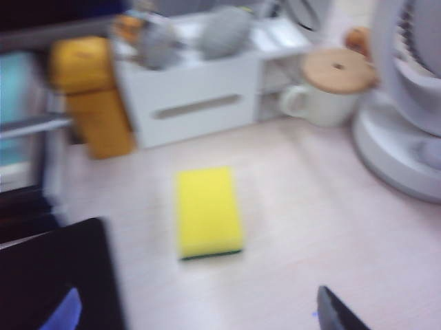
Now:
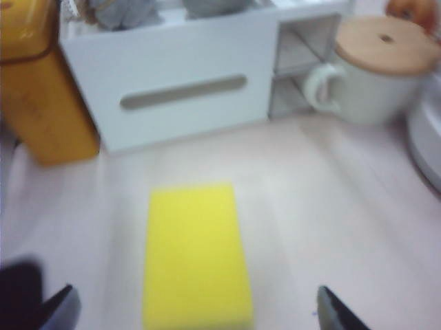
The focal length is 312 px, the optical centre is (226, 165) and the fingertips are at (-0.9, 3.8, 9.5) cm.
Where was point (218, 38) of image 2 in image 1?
[221, 71]
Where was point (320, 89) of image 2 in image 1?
[291, 102]
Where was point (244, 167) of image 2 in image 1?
[239, 156]
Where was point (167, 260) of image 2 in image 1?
[189, 213]
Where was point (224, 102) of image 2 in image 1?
[224, 112]
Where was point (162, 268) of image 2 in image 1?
[187, 218]
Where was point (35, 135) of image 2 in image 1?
[95, 138]
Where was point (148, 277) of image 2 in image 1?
[178, 223]
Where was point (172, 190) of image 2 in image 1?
[191, 171]
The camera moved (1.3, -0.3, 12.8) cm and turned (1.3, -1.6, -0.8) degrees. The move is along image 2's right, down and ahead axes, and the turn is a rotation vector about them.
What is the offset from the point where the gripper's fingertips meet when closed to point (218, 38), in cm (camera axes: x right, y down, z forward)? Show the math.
Match in image 1: (221, 71)
Lens distortion: small
Without the rotation = (221, 71) rotated by (-1.3, 1.6, 0.8) degrees = (231, 79)
Disparity in y = 79 − 38 = 41 px
Pixels from centre = 79 − 165 = -86 px
Depth = (focal length × move down − pixels from centre × move ahead) ÷ disparity = (312 × (-0.3) − (-86) × 12.8) ÷ 41 = (-93.6 − (-1100.8)) ÷ 41 = 1007.2 ÷ 41 = 24.6 cm
Right of the camera = (x − centre x) × depth ÷ focal length = (218 − 226) × 24.6 ÷ 312 = -0.6 cm
Down from the camera = (y − centre y) × depth ÷ focal length = (38 − 165) × 24.6 ÷ 312 = -10.0 cm
From the fingertips = (right, down, depth) − fingertips = (-0.6, -10.0, 24.6) − (-0.9, 3.8, 9.5) = (0.3, -13.8, 15.1) cm
Would closing now pinch that exact spot? no
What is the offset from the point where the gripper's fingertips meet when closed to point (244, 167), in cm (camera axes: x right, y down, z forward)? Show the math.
Match in image 1: (239, 156)
Lens distortion: small
Without the rotation = (239, 156) rotated by (-1.3, 1.6, 0.8) degrees = (248, 163)
Disparity in x = 248 − 244 = 4 px, too small to triangulate
Estimated depth ≈ 30.3 cm
Right of the camera = (x − centre x) × depth ÷ focal length = (244 − 226) × 30.3 ÷ 312 = 1.7 cm
Down from the camera = (y − centre y) × depth ÷ focal length = (167 − 165) × 30.3 ÷ 312 = 0.2 cm
From the fingertips = (right, down, depth) − fingertips = (1.7, 0.2, 30.3) − (-0.9, 3.8, 9.5) = (2.6, -3.6, 20.8) cm
Would closing now pinch that exact spot? no
